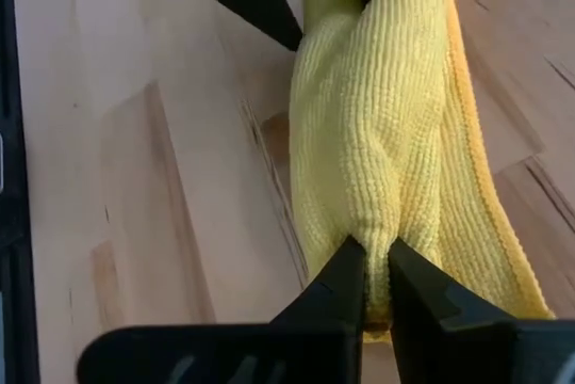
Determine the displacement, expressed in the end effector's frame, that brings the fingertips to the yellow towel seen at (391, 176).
0.5 cm to the right / 2.3 cm up / 0.7 cm forward
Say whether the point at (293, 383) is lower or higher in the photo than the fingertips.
lower
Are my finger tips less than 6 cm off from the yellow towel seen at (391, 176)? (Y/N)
Y
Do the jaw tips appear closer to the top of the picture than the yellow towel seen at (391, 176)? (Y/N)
N
